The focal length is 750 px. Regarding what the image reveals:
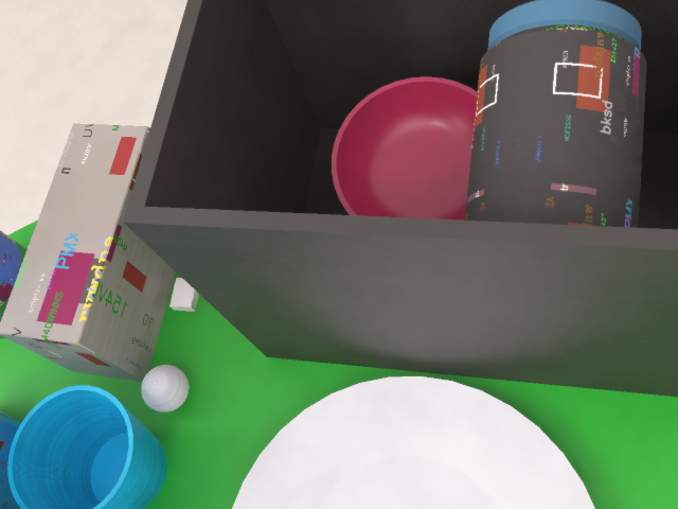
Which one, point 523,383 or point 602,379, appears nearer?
point 602,379

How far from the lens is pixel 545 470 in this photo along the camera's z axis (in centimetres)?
46.0

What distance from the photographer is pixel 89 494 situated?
1.706 ft

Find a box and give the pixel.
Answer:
(91, 264)

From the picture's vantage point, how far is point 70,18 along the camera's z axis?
189.8 centimetres

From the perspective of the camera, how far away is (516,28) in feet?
1.22

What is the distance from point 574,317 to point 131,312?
1.002ft

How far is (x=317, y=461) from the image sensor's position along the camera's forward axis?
0.49m

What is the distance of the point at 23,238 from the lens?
24.98 inches

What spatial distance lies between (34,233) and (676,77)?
0.44m

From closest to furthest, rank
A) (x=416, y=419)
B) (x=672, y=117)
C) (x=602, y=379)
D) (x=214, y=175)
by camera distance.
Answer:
(x=214, y=175), (x=602, y=379), (x=416, y=419), (x=672, y=117)

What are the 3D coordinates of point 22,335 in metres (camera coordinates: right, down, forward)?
(-0.202, 0.052, 0.482)

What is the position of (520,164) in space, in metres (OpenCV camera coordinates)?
(0.084, -0.041, 0.348)

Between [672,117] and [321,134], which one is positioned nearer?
[672,117]

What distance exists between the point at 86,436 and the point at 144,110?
131.0 centimetres

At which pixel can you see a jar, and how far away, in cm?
[559, 117], 34.6 cm

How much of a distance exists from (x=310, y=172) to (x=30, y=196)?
1291 mm

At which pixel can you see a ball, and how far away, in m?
[164, 388], 0.516 m

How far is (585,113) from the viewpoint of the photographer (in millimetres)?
345

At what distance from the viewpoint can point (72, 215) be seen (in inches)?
20.18

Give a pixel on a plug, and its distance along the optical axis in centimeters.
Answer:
(183, 296), 56.7 centimeters
